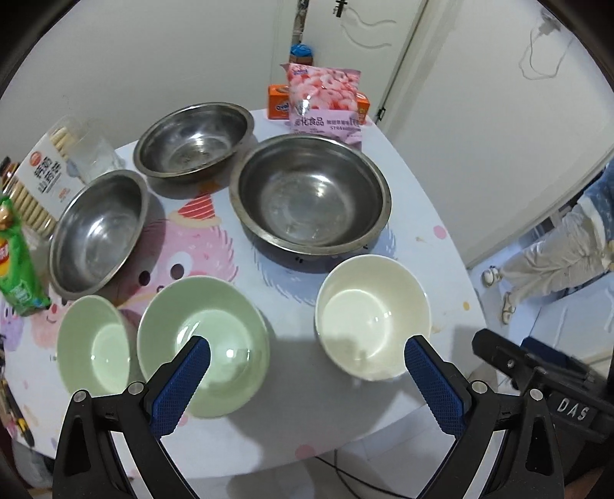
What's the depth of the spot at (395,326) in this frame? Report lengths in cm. About 24.9cm
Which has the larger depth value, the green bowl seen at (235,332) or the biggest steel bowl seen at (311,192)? The biggest steel bowl
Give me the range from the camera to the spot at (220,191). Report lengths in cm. About 29.5cm
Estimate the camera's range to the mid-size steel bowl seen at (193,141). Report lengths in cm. About 31.9cm
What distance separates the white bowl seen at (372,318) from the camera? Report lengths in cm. About 26.5cm
